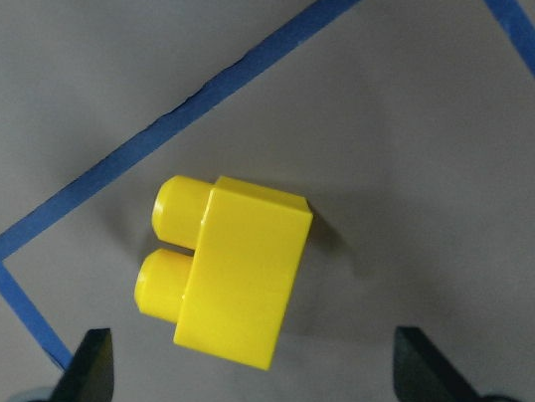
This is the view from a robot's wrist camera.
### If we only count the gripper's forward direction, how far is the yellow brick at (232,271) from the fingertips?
Approximately 0.4 in.

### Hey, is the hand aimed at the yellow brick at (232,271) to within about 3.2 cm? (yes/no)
Yes.

